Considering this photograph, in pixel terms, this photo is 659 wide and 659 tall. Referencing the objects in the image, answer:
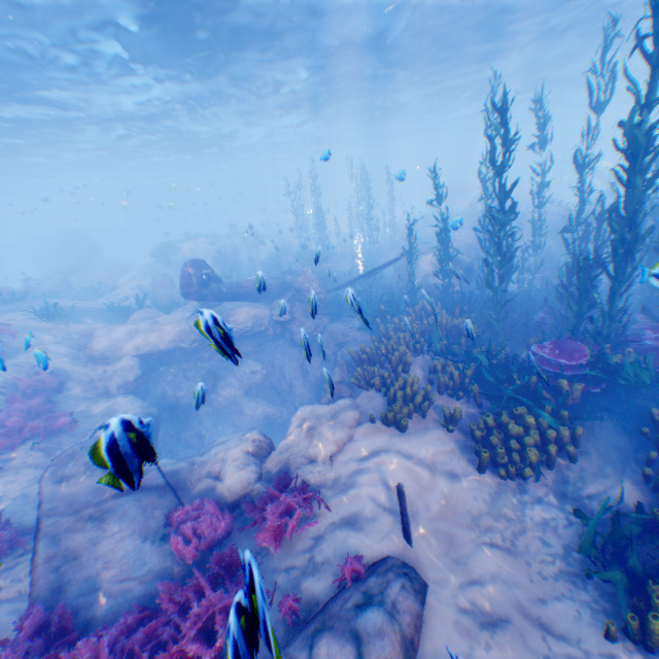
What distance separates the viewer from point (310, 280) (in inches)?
615

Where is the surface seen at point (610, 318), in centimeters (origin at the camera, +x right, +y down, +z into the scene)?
(611, -24, 718)

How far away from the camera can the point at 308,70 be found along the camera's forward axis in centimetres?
2017

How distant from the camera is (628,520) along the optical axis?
518 centimetres

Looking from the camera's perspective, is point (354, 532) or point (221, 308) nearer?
point (354, 532)

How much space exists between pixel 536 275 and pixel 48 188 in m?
68.0

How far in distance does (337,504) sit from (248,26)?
62.1 ft

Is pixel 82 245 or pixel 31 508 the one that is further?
pixel 82 245

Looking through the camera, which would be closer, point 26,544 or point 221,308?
point 26,544

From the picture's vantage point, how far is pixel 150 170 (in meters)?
48.0

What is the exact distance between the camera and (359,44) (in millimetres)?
17719

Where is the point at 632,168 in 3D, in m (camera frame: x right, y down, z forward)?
(5.67, -3.01, 6.16)

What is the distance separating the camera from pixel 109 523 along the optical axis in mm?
5781

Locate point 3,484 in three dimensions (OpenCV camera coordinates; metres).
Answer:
(-8.19, 3.89, 8.28)

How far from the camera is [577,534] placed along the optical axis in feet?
16.9

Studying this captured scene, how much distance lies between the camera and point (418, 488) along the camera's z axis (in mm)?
6016

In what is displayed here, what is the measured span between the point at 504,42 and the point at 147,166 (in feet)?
141

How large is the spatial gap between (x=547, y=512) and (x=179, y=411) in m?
15.0

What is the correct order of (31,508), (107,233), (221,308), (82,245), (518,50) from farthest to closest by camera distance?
(107,233)
(82,245)
(518,50)
(221,308)
(31,508)

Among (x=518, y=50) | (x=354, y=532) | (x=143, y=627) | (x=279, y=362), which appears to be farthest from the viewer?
(x=518, y=50)

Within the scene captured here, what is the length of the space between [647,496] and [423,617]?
4130 millimetres

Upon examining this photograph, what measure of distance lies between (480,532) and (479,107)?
4480 cm

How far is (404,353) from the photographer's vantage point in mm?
9094
